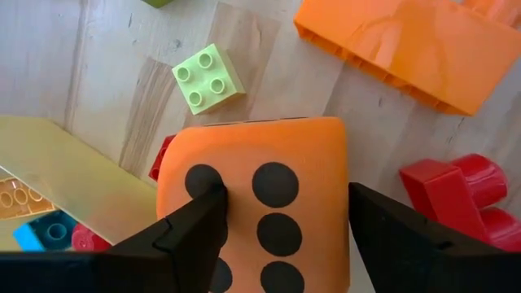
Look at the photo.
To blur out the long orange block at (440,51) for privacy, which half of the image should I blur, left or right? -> right
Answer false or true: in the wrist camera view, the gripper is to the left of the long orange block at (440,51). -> true
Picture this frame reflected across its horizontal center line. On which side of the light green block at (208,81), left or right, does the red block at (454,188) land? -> right
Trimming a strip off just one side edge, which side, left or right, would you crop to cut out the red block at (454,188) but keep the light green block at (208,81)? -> right
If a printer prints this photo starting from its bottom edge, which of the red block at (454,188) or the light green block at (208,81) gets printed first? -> the red block
